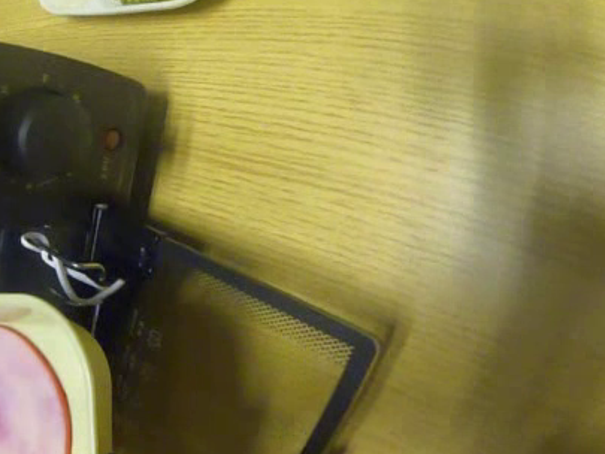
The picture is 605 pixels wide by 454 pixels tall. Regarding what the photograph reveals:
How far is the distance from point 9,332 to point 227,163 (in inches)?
5.11

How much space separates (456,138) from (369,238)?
0.189ft

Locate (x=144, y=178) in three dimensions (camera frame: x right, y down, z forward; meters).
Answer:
(-0.083, -0.030, 0.245)

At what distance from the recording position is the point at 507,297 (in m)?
0.173

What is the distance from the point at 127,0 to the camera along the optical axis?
8.68 inches

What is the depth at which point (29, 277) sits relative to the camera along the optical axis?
0.615 feet

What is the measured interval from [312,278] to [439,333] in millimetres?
62

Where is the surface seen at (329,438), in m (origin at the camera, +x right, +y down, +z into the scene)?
(0.015, 0.080, 0.154)

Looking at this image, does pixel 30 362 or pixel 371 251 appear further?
pixel 371 251

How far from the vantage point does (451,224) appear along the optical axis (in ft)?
0.595

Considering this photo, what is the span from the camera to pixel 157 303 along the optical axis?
0.194 meters

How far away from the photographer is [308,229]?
207mm

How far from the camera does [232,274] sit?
17.6 centimetres

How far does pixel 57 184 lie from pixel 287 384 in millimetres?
130

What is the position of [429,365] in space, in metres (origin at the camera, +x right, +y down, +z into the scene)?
(0.056, 0.060, 0.187)

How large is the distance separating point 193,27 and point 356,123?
4.02 inches

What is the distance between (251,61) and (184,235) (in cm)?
10.3

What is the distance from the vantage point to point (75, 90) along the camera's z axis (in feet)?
0.575

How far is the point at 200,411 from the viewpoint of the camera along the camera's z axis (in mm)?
185

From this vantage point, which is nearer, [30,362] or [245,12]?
[30,362]
